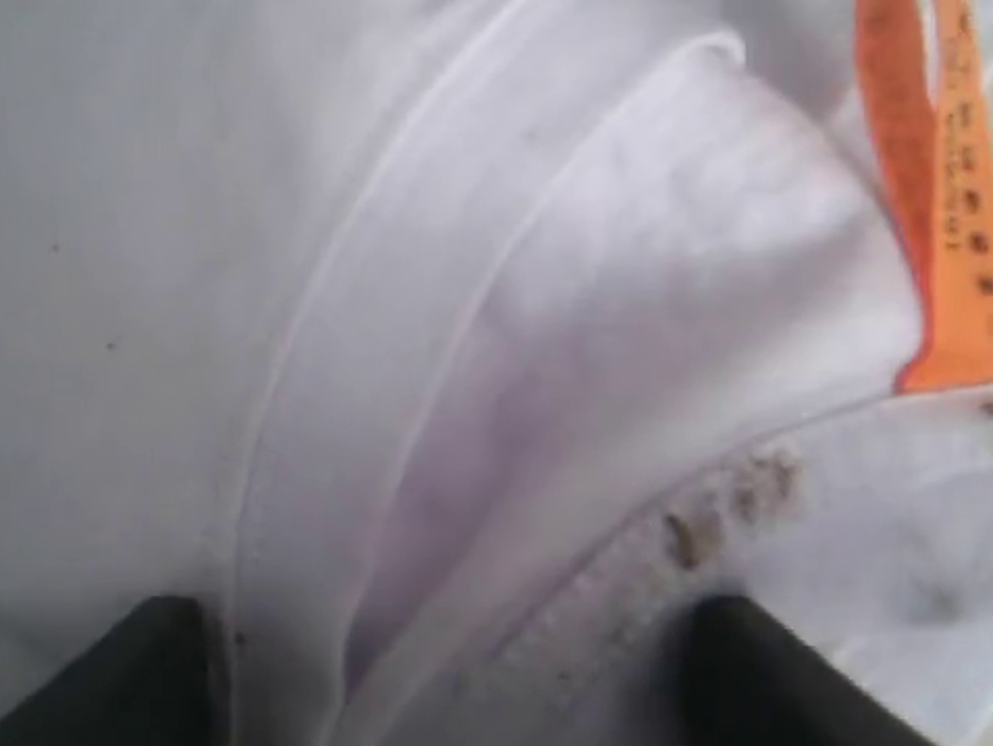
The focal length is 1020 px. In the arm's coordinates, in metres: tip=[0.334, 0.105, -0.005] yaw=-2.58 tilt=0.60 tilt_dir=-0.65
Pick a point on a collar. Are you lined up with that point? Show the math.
Collar: at (513, 555)
Spot straight below the gripper: (441, 662)
Error right in the picture ≈ 0.010 m
Error up in the picture ≈ 0.012 m
Picture right, in the arm's axes = (cos(yaw), sin(yaw)) = (cos(-2.58), sin(-2.58)) = (-0.846, -0.533)
Picture up, in the arm's axes = (-sin(yaw), cos(yaw)) = (0.533, -0.846)
Move = error right × picture right + error up × picture up = 0.010 × (-0.846, -0.533) + 0.012 × (0.533, -0.846) = (-0.002, -0.015) m
Goal = tip + move = (0.334, 0.105) + (-0.002, -0.015) = (0.332, 0.090) m
Length of the move = √((-0.002)² + (-0.015)²) = 0.015 m
Lined up (within 0.02 m)? 0.015 < 0.02, so yes
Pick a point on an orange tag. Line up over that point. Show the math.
Orange tag: at (929, 178)
Spot straight below the gripper: (441, 662)
Error right in the picture ≈ 0.055 m
Error up in the picture ≈ 0.054 m
Picture right, in the arm's axes = (cos(yaw), sin(yaw)) = (cos(-2.58), sin(-2.58)) = (-0.846, -0.533)
Picture up, in the arm's axes = (-sin(yaw), cos(yaw)) = (0.533, -0.846)
Move = error right × picture right + error up × picture up = 0.055 × (-0.846, -0.533) + 0.054 × (0.533, -0.846) = (-0.018, -0.075) m
Goal = tip + move = (0.334, 0.105) + (-0.018, -0.075) = (0.316, 0.030) m
Length of the move = √((-0.018)² + (-0.075)²) = 0.077 m
Lined up already (within 0.02 m)? 0.077 ≥ 0.02, so no
